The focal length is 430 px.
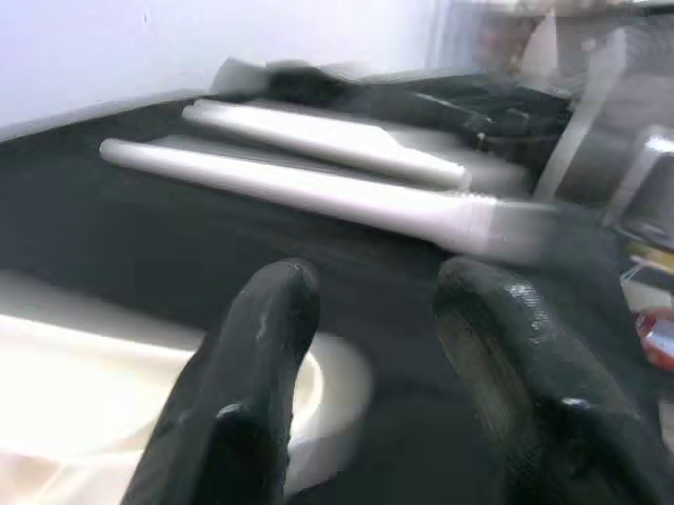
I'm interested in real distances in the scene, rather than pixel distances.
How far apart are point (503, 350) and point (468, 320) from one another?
0.035 ft

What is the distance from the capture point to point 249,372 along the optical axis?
0.198 ft

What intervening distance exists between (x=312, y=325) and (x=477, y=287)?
0.04m

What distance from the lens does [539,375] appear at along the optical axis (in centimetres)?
6.0

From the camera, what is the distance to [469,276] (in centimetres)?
8.2

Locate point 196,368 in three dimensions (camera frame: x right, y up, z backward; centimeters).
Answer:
(-2.1, -1.8, -6.2)

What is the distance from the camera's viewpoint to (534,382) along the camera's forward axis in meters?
0.06

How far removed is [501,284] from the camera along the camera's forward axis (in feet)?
0.25

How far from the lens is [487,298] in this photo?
2.85 inches

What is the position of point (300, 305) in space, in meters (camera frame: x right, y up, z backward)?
(-0.008, -0.011, -0.082)

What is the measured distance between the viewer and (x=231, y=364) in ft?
0.20

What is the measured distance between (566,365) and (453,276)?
3.1 centimetres

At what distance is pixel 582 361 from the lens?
60 mm

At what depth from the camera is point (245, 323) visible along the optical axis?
6.8 centimetres

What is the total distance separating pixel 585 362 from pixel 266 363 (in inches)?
1.79

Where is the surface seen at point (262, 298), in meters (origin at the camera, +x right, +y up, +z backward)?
(-0.014, -0.009, -0.074)
